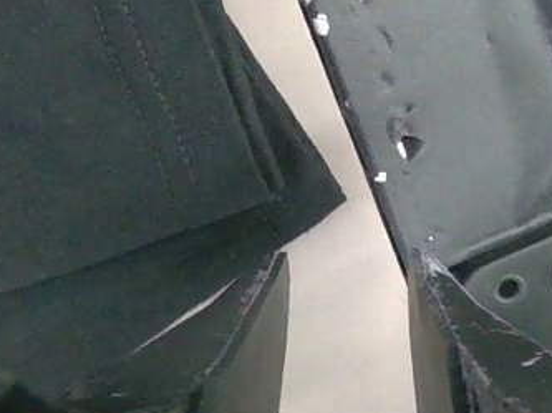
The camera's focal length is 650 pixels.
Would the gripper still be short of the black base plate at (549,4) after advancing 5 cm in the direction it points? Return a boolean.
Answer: true
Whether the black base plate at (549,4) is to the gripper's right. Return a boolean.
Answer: true
